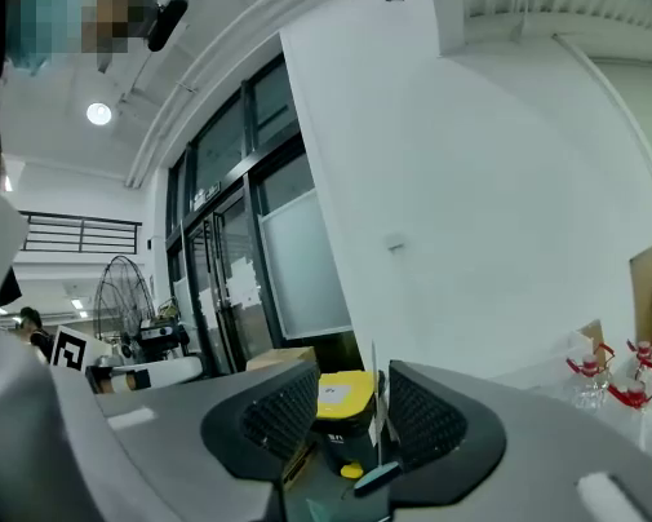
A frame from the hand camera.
Query: Tell me the distance between the camera and the point at <366, 122>. (in m) A rough figure will do. Leave out the unit.
Result: 1.1
Query: quick q: the point at <177, 212> under 2 m from the cam? (yes/no)
Result: No
Query: In this picture, how far from the camera is the point at <336, 279>? (in m) A rough figure will do. Leave out the unit.
Result: 1.5
Query: What distance is there between the point at <336, 279> and the point at <366, 122>? (in m) A rough figure will do. Leave out the unit.
Result: 1.1
Query: How far is the point at <190, 163> from where the picture was taken? (in m) A rough figure will do. Leave out the unit.
Result: 3.1
Query: How far back from the lens is the point at <471, 357>? (in m) A rough figure will do. Leave out the unit.
Result: 0.8
Query: Tell me the distance from the viewpoint to the point at <491, 149>. (in m) A rough figure will do. Leave out the unit.
Result: 0.7
Query: What distance is the point at <282, 185> from the camera at? (in m) A rough figure will do. Leave out the unit.
Result: 1.9
